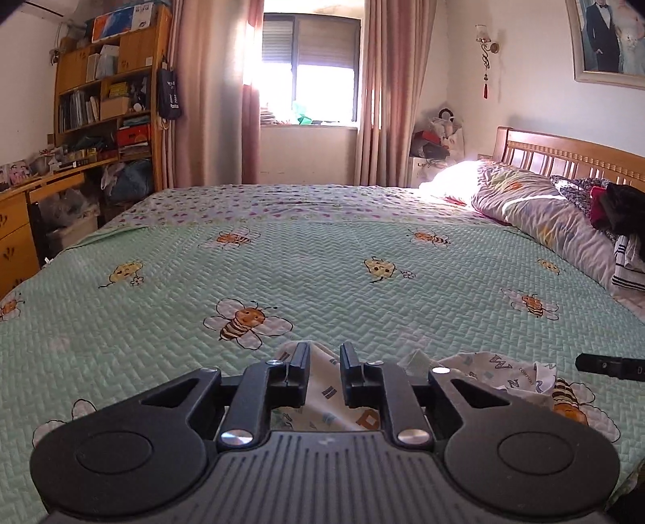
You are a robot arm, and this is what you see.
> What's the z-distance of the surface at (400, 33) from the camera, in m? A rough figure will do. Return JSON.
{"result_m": 1.91}
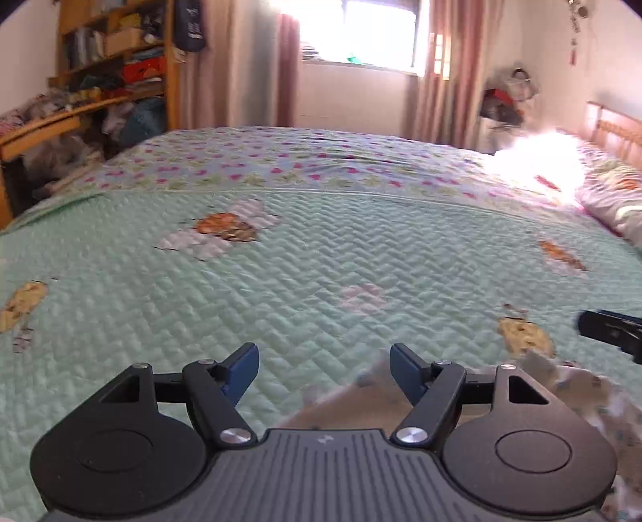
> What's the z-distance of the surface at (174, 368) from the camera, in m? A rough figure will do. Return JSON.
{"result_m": 0.21}
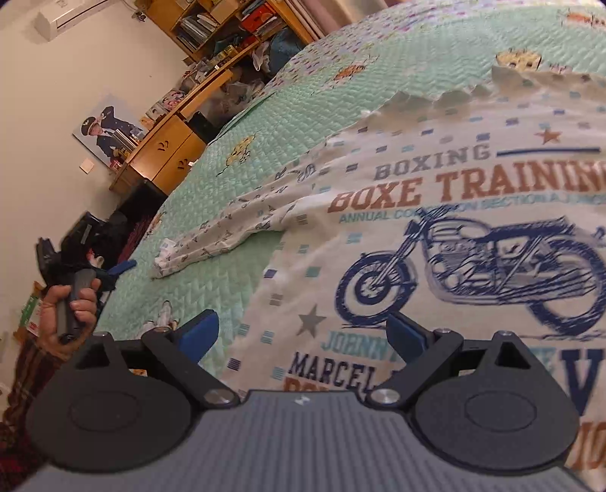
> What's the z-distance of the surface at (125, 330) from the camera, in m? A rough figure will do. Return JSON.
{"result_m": 0.44}
